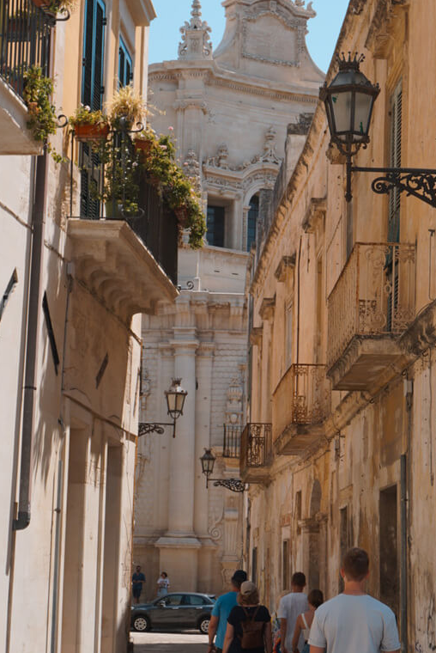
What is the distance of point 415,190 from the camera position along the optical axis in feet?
29.2

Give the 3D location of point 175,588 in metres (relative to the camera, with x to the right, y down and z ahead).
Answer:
(-1.30, 7.99, 38.37)

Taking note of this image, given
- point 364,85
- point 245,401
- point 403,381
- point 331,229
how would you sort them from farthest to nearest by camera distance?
point 245,401, point 331,229, point 403,381, point 364,85

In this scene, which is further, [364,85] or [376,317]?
[376,317]

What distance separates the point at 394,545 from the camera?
1307 cm

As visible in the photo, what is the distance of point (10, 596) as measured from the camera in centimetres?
1086

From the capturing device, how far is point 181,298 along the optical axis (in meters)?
40.2

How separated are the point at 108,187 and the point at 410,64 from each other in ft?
10.9

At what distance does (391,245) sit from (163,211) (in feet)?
13.0

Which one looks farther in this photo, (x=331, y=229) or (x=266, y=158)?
(x=266, y=158)

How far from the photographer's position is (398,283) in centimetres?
1203

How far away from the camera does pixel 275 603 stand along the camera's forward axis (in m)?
25.1

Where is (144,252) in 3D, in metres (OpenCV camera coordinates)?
(-0.79, -0.80, 13.68)

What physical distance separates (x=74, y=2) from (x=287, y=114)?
33161 mm

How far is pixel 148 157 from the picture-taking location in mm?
14036

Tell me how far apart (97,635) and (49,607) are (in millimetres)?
2316

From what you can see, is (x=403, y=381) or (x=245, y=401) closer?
(x=403, y=381)

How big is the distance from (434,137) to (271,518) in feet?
56.3

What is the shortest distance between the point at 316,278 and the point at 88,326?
6.78 meters

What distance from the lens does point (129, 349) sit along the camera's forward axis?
16.4 metres

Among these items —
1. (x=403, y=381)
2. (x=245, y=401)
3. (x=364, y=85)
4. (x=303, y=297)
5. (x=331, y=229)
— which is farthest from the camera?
(x=245, y=401)

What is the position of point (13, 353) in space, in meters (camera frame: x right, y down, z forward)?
(-1.78, 0.24, 11.10)

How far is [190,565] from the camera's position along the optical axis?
126 ft
